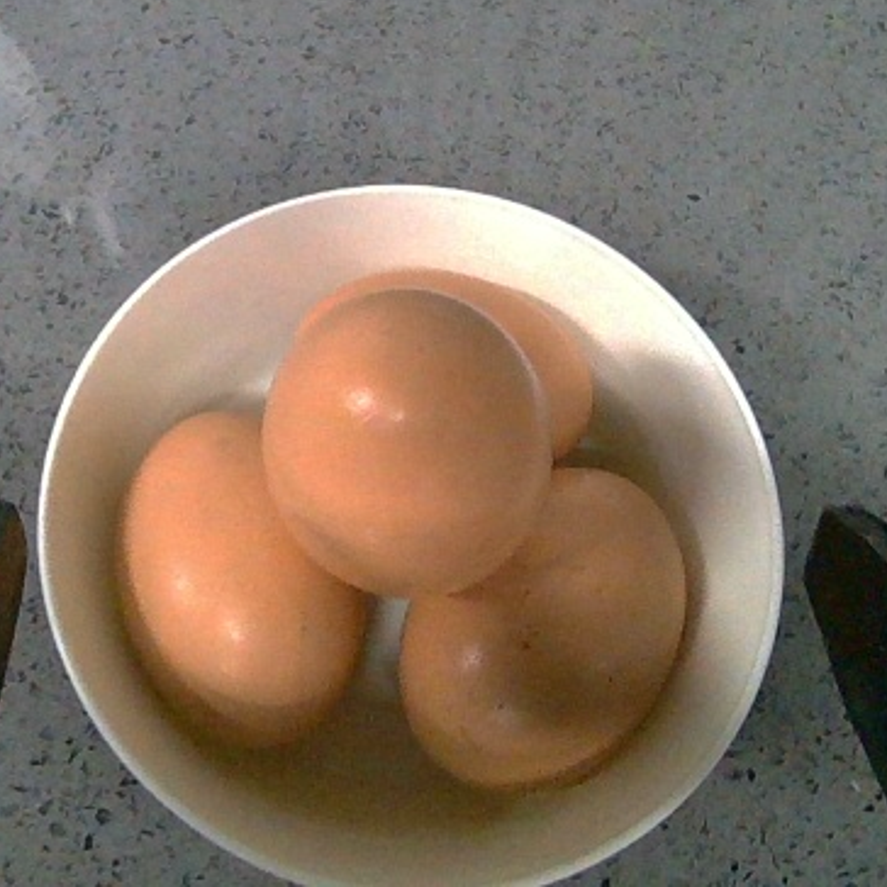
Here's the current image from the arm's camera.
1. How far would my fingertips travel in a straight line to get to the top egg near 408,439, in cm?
Around 2.4 cm to the top egg near 408,439.
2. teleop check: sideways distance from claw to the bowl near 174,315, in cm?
Probably 3.4 cm left.
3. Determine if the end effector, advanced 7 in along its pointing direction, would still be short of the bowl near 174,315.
No
